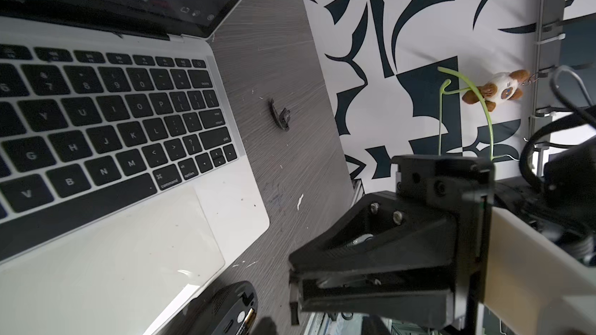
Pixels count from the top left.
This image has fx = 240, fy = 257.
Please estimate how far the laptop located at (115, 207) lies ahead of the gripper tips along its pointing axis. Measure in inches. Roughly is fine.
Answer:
3 inches.
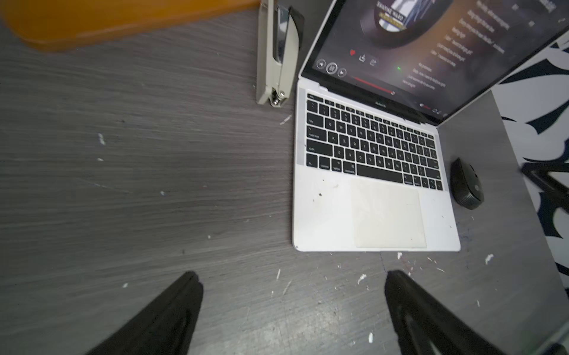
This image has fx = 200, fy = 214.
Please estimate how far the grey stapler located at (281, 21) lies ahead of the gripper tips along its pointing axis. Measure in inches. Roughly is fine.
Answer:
10 inches.
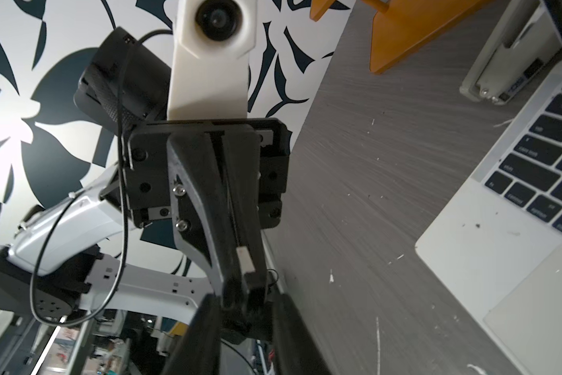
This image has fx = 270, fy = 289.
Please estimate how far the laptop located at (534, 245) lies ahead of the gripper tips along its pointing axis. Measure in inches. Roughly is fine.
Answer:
4 inches.
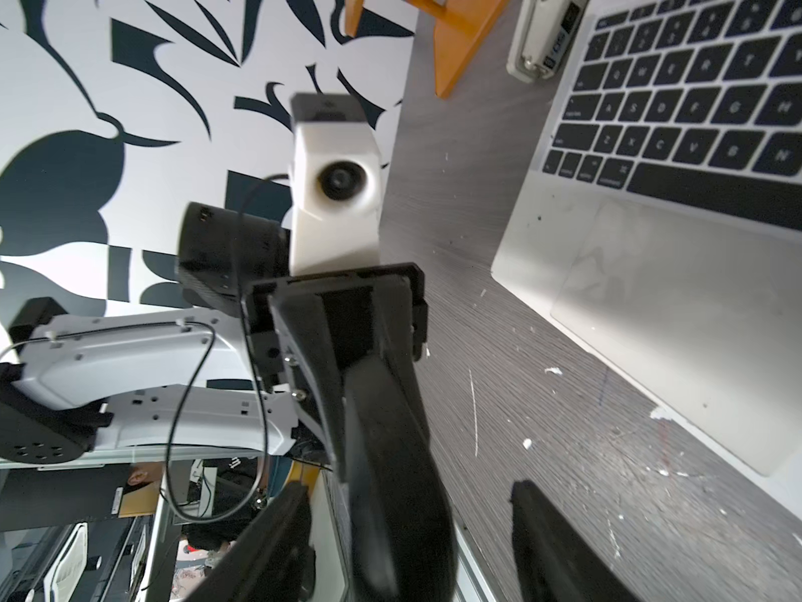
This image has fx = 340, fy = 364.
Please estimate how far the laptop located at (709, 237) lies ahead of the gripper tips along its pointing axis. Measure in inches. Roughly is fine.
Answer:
4 inches.
